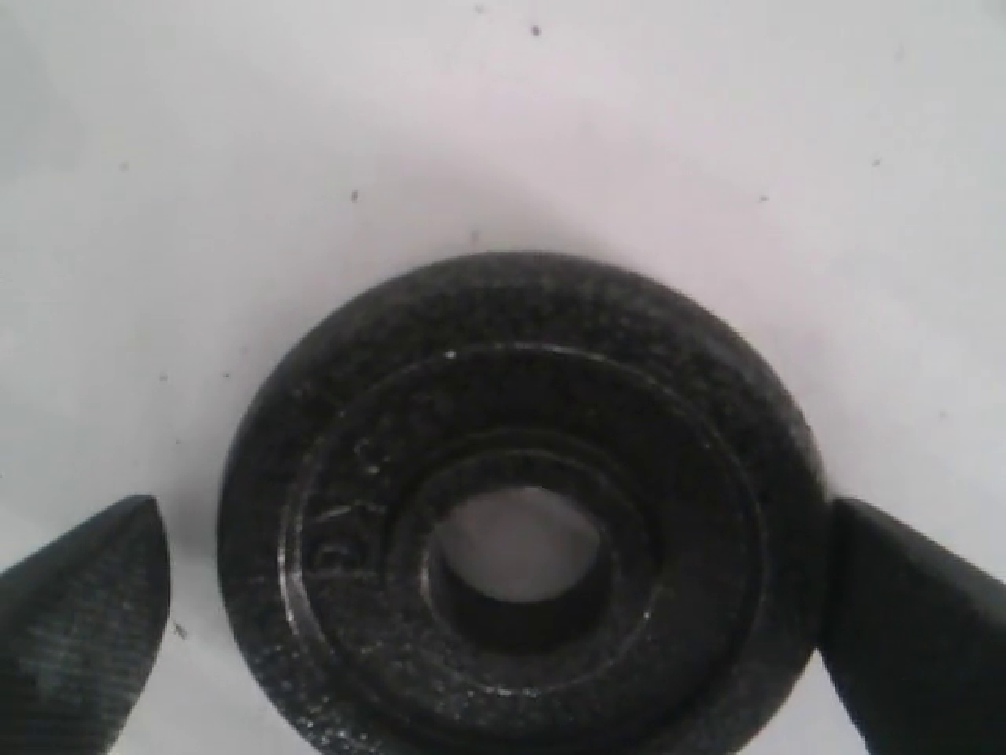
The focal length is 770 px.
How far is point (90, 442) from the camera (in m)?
0.123
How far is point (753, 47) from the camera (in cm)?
10.5
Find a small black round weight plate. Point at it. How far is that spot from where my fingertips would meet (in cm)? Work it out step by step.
Where the fingertips would meet: pixel (496, 551), depth ≈ 12.0 cm
Small black round weight plate: pixel (477, 376), depth ≈ 10.6 cm
Forward = object depth - fingertip depth = 10.6 - 12.0 = -1.4 cm
Right of the fingertips ≈ -0.3 cm
Down from the fingertips ≈ -2.8 cm
Distance = √(forward² + right² + down²) = √((-1.4)² + (-0.3)² + (-2.8)²) = 3.1 cm
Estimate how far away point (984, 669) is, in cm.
8.2
